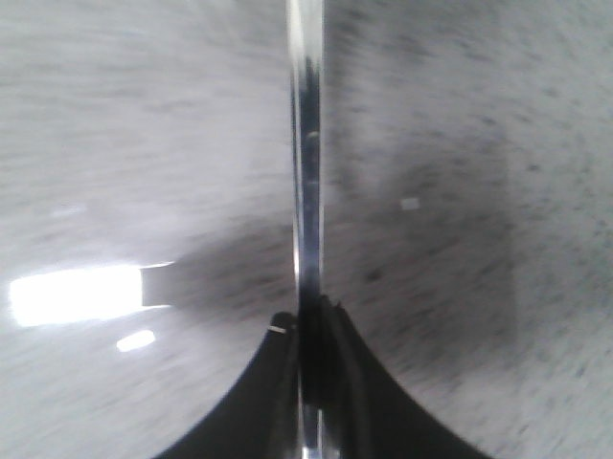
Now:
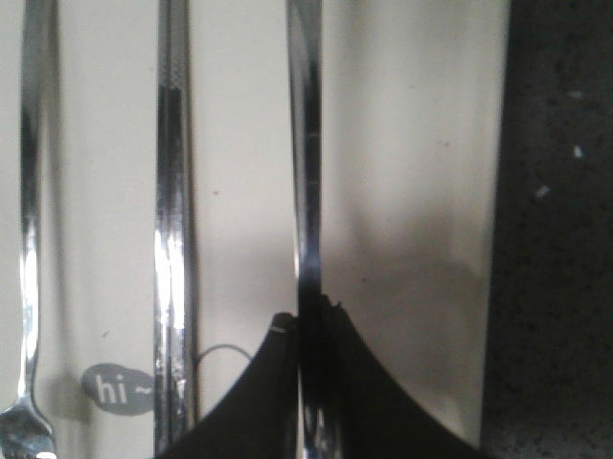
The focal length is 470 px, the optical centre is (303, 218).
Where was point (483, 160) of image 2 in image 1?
out of view
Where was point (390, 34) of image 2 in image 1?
out of view
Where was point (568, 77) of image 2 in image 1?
out of view
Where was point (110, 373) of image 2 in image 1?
out of view
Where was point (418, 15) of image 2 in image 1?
out of view
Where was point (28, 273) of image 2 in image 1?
out of view
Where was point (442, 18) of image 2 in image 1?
out of view
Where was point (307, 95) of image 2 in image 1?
moved
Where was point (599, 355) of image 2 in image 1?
out of view
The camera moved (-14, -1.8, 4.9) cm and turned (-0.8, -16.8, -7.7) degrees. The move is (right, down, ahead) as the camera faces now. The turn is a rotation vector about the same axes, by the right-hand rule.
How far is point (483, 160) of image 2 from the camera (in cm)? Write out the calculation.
In image 1: out of view, so can't triangulate
Depth ≈ 12.0 cm
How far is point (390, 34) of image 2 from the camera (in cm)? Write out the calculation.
In image 1: out of view, so can't triangulate
Depth ≈ 12.5 cm
